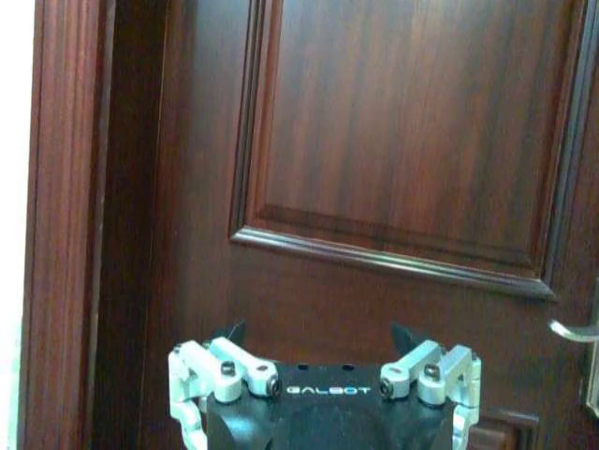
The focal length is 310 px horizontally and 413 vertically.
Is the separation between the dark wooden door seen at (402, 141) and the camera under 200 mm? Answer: No.
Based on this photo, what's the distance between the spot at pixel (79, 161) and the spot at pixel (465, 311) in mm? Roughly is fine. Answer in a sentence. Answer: The actual distance between the spot at pixel (79, 161) and the spot at pixel (465, 311) is close to 488 mm.
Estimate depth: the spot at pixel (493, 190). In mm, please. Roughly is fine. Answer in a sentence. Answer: The camera is separated from the spot at pixel (493, 190) by 401 mm.
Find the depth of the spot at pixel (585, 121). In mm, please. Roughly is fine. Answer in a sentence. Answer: Seen from the camera, the spot at pixel (585, 121) lies at a depth of 387 mm.
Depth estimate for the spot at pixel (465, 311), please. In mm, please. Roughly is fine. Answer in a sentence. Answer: The spot at pixel (465, 311) is at a depth of 410 mm.
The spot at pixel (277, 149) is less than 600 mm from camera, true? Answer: Yes.
